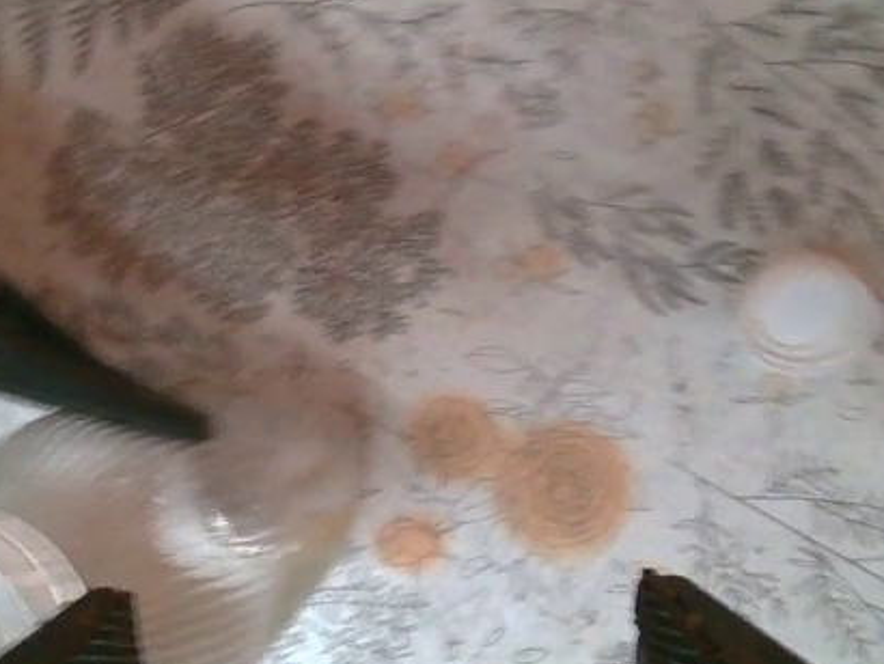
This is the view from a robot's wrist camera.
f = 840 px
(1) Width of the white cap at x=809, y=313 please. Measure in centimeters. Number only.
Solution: 4.3
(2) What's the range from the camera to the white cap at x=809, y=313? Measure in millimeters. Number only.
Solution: 279
